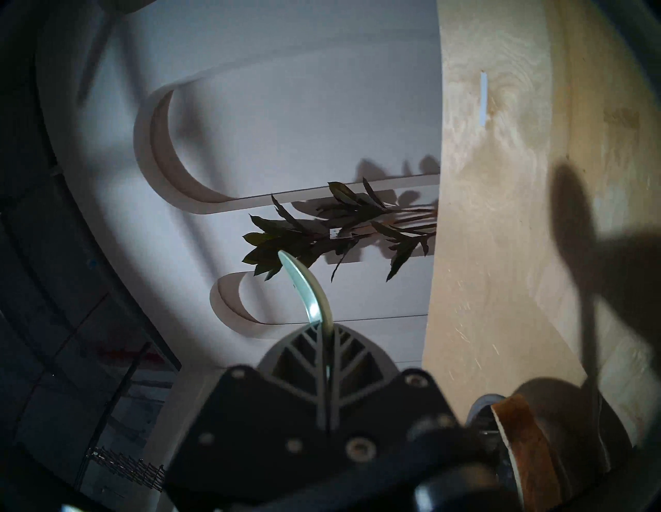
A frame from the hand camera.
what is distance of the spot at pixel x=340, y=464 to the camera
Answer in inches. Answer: about 1.9 in
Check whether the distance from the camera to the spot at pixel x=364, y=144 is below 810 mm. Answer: no
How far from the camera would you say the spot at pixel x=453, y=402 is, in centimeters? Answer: about 35.1 cm
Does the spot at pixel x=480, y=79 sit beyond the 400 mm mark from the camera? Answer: no
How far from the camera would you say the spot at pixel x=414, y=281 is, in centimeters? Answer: about 203.7 cm
